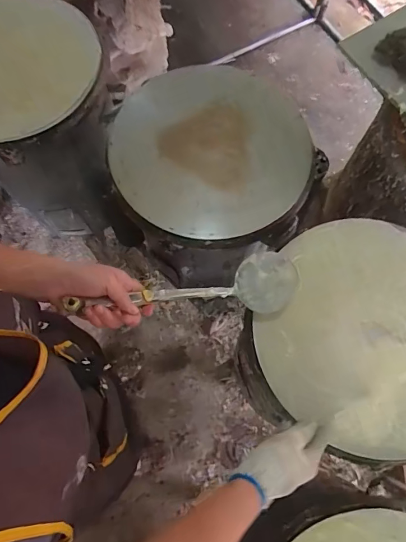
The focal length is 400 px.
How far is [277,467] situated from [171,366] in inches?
38.15

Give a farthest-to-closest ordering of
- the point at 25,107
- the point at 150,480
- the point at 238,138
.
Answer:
the point at 150,480, the point at 25,107, the point at 238,138

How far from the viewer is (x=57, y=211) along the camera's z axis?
111.8cm

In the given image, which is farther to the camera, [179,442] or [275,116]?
[179,442]

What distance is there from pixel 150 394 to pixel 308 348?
0.892 meters

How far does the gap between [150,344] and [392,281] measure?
3.246 feet

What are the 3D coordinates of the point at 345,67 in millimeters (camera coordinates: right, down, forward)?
(683, -976, 1904)

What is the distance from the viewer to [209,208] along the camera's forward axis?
0.744 m

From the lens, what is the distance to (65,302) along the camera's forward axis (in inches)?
18.14

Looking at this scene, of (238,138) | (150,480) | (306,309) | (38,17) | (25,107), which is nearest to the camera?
(306,309)

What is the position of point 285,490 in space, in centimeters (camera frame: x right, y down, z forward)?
(10.8, 28.9, 52.3)

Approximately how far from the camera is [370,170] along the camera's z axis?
0.863 m

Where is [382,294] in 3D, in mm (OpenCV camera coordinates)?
(302, 40, 669)

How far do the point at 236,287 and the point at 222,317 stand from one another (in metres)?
0.873

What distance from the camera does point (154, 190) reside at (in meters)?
0.752

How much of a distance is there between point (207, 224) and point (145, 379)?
2.804ft

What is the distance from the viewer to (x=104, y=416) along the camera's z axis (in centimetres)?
54.5

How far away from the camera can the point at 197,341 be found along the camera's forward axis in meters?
1.473

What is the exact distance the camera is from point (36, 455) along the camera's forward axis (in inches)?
11.62

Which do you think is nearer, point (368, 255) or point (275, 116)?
point (368, 255)

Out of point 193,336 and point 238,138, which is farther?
point 193,336

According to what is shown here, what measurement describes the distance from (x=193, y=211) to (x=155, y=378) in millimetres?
883

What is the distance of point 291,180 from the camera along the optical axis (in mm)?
788
